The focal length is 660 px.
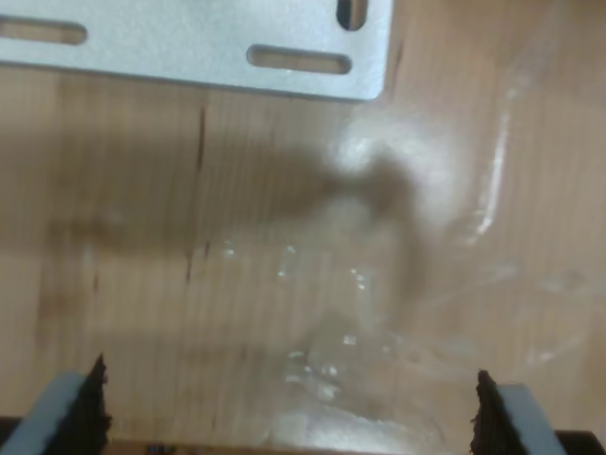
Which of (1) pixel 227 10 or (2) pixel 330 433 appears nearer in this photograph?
(1) pixel 227 10

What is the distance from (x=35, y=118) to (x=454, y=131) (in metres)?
0.125

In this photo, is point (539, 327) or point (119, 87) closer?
point (119, 87)

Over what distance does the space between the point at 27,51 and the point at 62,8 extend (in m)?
0.015

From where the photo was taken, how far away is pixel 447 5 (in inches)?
7.89

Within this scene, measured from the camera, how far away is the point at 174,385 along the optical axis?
0.672ft

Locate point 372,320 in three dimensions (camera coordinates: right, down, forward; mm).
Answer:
(22, 29, 210)

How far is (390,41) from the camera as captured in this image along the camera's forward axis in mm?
200

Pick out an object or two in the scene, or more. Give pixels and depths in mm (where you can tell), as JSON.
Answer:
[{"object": "clear film", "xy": [460, 290]}, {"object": "metal bracket", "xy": [167, 41], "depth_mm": 188}]

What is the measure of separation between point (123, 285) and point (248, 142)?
0.188 feet

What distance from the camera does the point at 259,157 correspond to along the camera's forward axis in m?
0.200

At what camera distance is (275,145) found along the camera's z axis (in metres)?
0.200

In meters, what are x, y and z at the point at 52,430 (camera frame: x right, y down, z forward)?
(-0.038, 0.031, 0.102)

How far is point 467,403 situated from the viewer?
217mm

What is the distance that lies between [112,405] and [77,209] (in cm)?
6.0

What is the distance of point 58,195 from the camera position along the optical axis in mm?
194

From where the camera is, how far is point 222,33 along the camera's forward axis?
0.621 ft
